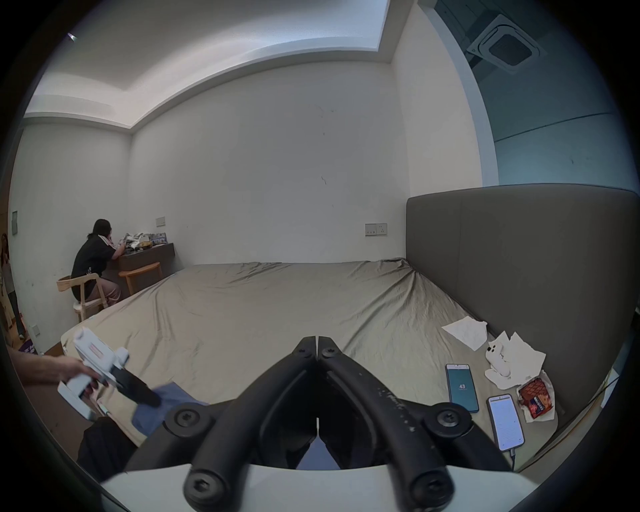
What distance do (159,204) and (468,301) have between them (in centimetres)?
263.9

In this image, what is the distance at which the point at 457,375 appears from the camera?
33.9cm

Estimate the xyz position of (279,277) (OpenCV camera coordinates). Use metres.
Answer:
(-0.263, 0.136, 1.208)

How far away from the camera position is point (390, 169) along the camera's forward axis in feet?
4.297

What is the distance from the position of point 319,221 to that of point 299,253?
0.306 metres

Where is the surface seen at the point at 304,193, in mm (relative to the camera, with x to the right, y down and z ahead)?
(-122, -489, 1410)

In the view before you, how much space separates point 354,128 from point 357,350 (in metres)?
1.498

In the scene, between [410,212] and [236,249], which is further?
[236,249]

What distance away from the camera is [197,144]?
1.356 meters

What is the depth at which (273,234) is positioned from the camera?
4.936 feet

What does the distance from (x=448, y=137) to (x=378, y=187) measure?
694mm

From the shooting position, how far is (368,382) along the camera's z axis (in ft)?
0.204

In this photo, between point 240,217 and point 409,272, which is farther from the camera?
point 240,217

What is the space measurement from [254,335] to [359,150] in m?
1.406

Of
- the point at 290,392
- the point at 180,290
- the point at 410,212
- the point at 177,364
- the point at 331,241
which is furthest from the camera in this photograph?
the point at 331,241

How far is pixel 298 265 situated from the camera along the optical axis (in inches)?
57.18

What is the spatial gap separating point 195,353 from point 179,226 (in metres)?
1.611

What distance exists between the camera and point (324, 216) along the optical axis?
4.718 feet

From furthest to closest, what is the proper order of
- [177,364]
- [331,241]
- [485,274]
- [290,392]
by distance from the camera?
[331,241], [485,274], [177,364], [290,392]

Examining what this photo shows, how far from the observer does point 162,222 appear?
156.9 centimetres

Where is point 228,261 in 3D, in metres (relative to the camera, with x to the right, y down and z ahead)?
(-0.832, 0.045, 1.594)

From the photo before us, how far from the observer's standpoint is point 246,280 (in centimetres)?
118.2
